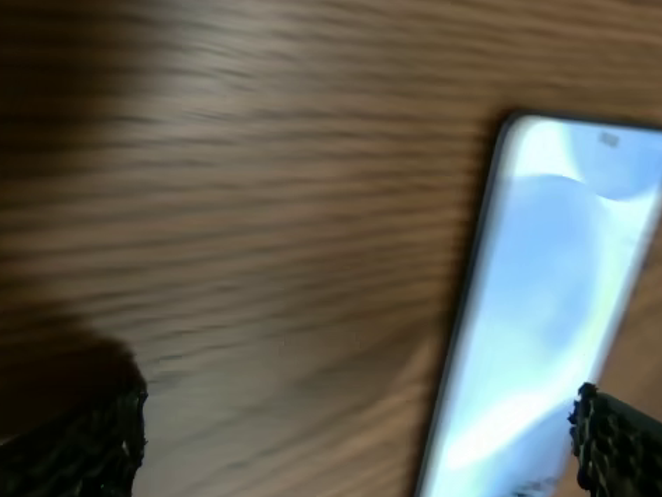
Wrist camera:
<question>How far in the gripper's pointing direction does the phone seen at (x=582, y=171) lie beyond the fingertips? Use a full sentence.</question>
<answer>Along the gripper's pointing direction, the phone seen at (x=582, y=171) lies ahead of the fingertips by 2.0 inches.</answer>
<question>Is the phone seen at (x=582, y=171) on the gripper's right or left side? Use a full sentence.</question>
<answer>In this image, the phone seen at (x=582, y=171) sits on the gripper's right.</answer>
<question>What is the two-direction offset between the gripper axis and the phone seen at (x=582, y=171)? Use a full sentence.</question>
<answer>To line the gripper up with the phone seen at (x=582, y=171) in its own frame, it should move 2.4 inches to the right and 1.4 inches up.</answer>
